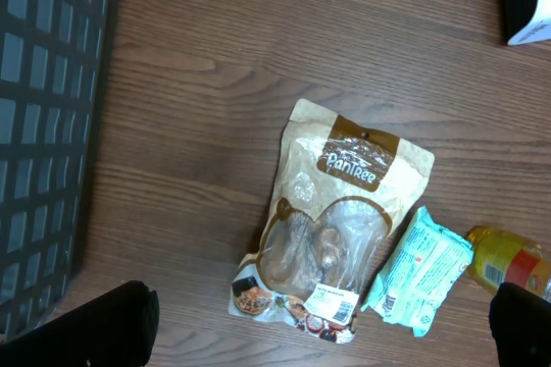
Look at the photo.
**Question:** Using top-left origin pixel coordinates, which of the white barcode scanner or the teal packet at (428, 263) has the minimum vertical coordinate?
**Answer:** The white barcode scanner.

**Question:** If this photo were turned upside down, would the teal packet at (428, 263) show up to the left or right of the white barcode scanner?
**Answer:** Right.

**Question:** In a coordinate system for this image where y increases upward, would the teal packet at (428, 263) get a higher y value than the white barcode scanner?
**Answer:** No.

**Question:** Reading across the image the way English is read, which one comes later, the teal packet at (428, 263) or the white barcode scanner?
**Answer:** The white barcode scanner.

